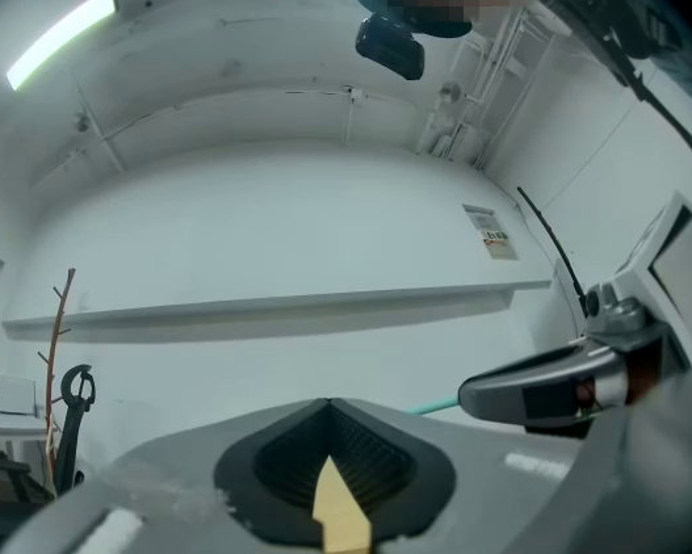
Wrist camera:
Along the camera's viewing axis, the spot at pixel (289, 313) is 38 in out.
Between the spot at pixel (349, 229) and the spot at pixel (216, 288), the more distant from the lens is the spot at pixel (349, 229).
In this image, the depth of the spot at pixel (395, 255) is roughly 43 in.
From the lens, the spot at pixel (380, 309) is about 42 in away.
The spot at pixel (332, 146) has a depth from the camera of 64 in.
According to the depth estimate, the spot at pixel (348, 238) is 42 in from the camera.
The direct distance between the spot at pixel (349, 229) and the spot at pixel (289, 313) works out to 22 in.
